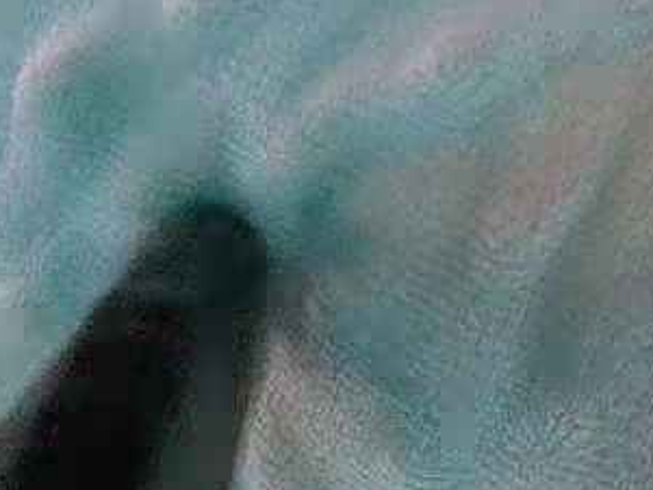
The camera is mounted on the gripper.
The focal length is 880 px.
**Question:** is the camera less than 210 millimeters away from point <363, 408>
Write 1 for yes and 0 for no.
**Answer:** 1

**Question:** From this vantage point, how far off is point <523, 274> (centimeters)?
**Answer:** 8.6 centimeters

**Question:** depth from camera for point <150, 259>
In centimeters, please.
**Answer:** 8.4 centimeters

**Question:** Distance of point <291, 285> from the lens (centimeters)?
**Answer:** 9.8 centimeters

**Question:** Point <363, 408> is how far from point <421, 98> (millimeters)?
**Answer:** 36 millimeters

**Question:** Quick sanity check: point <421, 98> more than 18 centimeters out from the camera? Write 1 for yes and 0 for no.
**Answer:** 0

